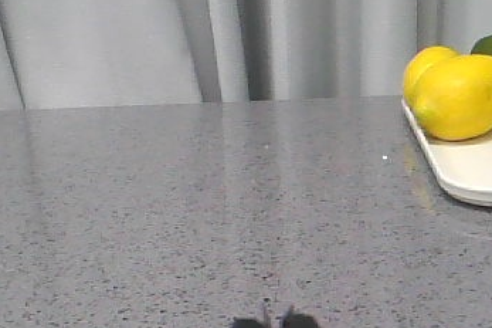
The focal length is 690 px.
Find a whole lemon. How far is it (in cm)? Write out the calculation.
Location: (464, 95)
Endpoints: (462, 56), (462, 139)
Apparent size = 139 - 56 = 83 px
Physical size ≈ 6.2 cm
Distance = focal length * physical size / apparent size = 690 * 6.2 / 83 = 51.5 cm
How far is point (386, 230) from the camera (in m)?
0.391
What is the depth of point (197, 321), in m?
0.314
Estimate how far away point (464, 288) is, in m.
0.324
